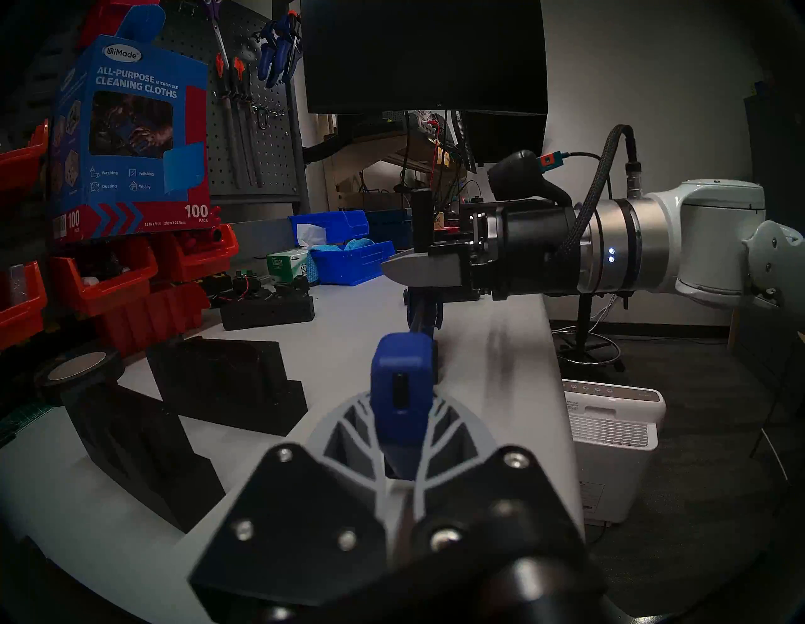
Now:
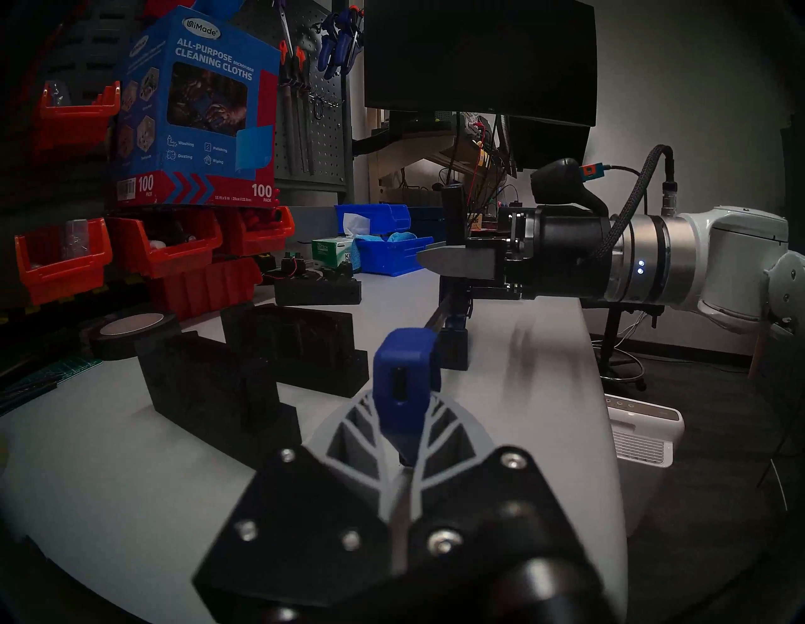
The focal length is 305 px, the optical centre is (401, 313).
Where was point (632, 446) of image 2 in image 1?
[615, 431]
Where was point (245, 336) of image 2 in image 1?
[174, 374]
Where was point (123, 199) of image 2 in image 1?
[58, 237]
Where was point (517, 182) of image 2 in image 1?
[478, 177]
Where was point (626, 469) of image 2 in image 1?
[611, 456]
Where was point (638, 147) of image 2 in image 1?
[596, 132]
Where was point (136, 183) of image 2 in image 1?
[66, 219]
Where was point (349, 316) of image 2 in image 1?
[275, 345]
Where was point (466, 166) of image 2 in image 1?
[425, 165]
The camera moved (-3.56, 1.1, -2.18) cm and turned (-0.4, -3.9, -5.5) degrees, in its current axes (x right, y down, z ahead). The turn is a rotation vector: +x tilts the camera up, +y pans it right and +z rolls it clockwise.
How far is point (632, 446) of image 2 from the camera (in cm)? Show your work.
Match in image 1: (615, 431)
Lens distortion: too large to triangulate
Depth by eye: about 79.1 cm
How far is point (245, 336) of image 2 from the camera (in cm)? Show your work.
Match in image 1: (174, 374)
Lens distortion: too large to triangulate
Depth by eye: about 26.1 cm
